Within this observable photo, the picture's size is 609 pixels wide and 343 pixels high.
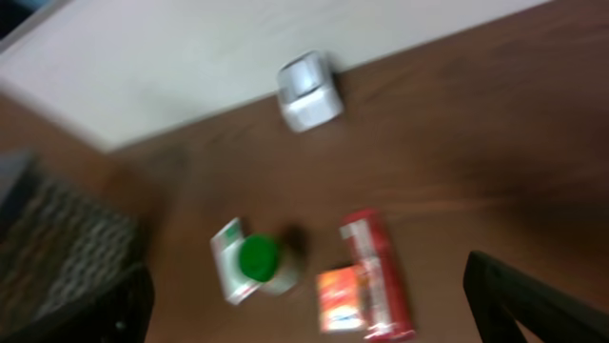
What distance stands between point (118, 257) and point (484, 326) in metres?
0.691

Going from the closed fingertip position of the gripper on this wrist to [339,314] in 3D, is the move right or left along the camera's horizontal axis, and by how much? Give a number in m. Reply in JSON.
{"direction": "right", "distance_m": 0.046}

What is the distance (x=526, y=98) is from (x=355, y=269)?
333 millimetres

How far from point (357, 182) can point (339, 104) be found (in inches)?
6.97

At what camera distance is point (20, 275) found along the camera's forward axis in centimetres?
46.9

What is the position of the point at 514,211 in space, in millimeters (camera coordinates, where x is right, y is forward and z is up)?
(253, 364, -48)

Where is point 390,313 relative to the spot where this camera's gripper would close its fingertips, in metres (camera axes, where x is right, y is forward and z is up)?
(0.104, 0.263, -0.132)

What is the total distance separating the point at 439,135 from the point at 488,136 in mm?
65

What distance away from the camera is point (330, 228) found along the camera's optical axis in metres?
0.476

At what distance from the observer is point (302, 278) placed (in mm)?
458

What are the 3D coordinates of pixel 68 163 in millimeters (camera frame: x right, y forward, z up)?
(-689, 901, 20)

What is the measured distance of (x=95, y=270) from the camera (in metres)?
0.572

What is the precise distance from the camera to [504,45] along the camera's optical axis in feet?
1.585

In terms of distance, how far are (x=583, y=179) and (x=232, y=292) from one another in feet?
1.631

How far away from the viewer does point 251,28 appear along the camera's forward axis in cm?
59.0

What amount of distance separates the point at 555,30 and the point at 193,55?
0.646 metres

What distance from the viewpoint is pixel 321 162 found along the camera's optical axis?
0.551 meters

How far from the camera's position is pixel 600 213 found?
1.063ft

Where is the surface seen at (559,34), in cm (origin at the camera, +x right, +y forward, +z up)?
(37.5, 44.6, 19.8)

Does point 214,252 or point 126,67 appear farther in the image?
point 126,67

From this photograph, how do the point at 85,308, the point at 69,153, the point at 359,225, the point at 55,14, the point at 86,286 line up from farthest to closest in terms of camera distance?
the point at 69,153
the point at 55,14
the point at 86,286
the point at 359,225
the point at 85,308

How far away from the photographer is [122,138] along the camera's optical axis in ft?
3.143

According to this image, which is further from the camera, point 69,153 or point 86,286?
point 69,153

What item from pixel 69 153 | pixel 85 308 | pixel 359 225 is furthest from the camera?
pixel 69 153

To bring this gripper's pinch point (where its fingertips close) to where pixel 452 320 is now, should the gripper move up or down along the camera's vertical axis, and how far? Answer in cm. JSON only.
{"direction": "down", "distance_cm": 13.3}

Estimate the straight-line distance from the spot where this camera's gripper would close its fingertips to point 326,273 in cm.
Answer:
33.5
